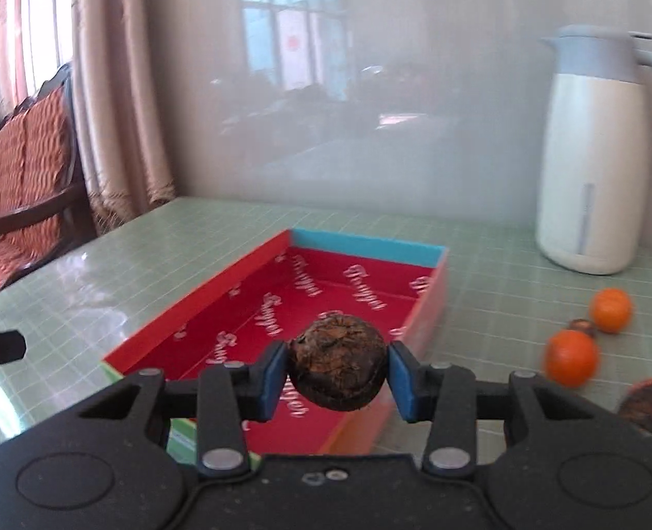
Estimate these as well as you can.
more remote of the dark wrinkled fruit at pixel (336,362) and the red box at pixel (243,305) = red box
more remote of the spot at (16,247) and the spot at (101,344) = spot at (16,247)
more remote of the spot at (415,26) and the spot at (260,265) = spot at (415,26)
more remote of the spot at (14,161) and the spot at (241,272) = spot at (14,161)
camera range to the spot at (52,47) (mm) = 1143
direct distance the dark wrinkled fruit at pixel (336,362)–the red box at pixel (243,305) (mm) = 252
